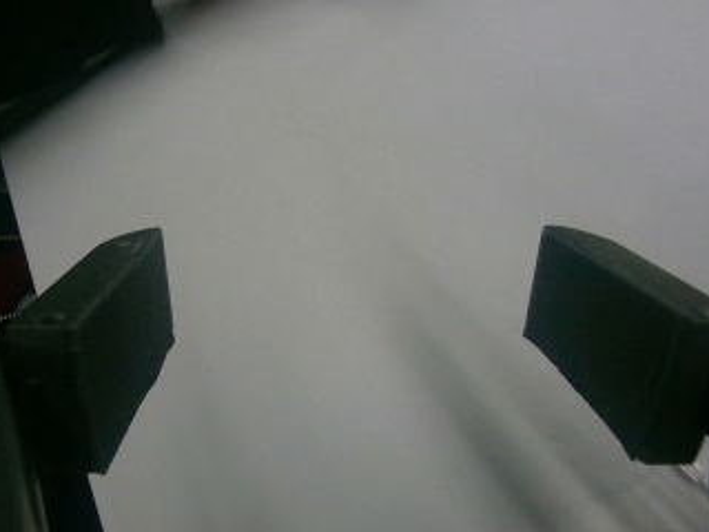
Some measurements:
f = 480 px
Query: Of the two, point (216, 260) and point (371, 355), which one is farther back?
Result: point (216, 260)
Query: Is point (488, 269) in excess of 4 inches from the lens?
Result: yes
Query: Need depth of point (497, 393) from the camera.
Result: about 6.0 inches
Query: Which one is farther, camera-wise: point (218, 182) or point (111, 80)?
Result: point (111, 80)
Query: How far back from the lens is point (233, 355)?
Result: about 7.1 inches
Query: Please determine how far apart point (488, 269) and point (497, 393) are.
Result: about 1.7 inches
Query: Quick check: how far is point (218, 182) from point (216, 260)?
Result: about 1.7 inches
